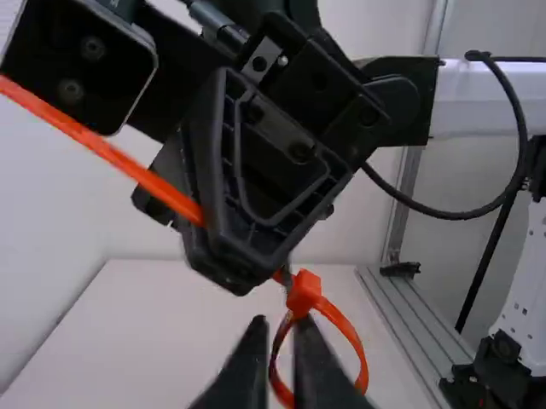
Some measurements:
Prompt: Which is farther from the spot the photo was taken from, the point at (525, 25) or the point at (461, 296)?
Response: point at (461, 296)

Prompt: closer to camera: the point at (188, 37) or the point at (455, 15)?
Response: point at (188, 37)

Prompt: What's the depth to the point at (244, 240) (cm)? A rough figure will do.
Response: 7

